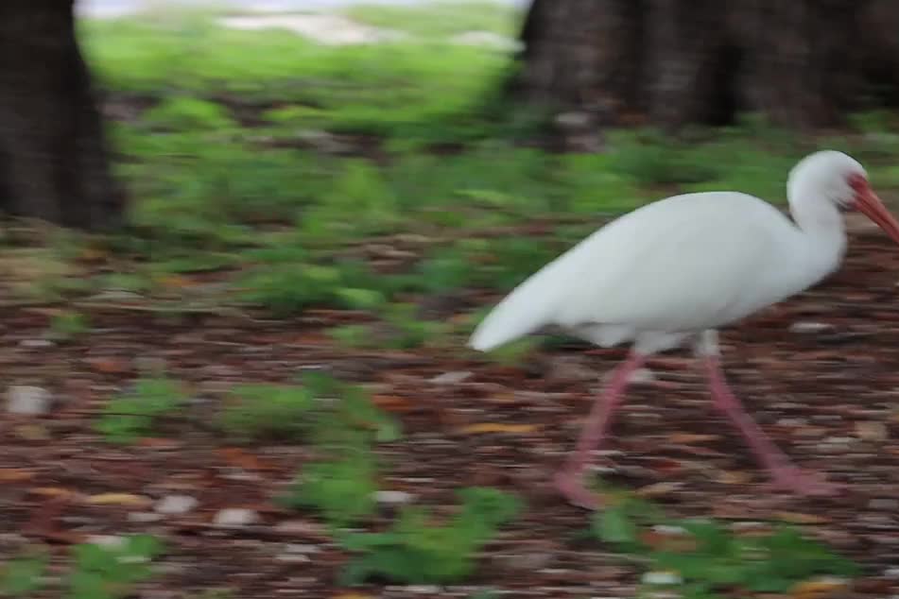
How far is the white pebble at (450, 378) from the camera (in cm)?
1384.4
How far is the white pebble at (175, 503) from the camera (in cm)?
1168.7
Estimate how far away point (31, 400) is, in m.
13.133
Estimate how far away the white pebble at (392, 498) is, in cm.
1168.0
